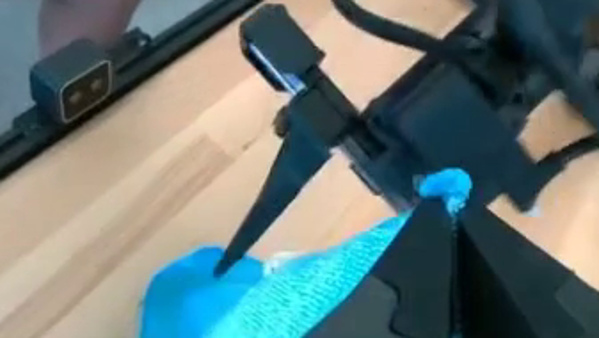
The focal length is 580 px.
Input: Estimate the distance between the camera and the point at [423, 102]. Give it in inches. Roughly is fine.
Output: 9
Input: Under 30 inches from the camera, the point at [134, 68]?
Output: yes
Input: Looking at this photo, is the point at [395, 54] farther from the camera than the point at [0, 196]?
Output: yes
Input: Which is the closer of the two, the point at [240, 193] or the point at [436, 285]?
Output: point at [436, 285]
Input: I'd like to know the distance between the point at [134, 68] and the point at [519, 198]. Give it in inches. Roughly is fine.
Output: 14
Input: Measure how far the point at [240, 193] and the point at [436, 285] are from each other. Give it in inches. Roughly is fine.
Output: 16
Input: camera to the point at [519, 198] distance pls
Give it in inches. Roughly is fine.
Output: 8
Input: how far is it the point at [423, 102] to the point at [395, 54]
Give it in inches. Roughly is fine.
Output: 15
